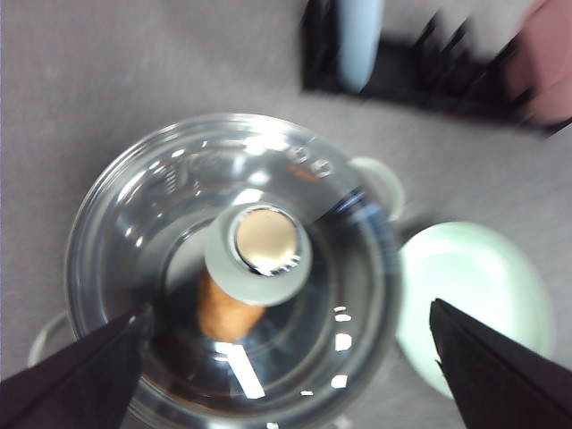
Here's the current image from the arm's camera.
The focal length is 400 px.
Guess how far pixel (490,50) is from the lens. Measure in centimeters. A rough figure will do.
Approx. 68 centimetres.

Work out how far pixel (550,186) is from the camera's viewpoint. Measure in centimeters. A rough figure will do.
Approx. 60 centimetres.

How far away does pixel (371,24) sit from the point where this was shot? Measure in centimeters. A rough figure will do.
Approx. 42 centimetres.

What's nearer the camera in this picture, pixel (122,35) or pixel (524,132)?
Pixel (122,35).

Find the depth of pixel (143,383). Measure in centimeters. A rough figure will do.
Approx. 26 centimetres.

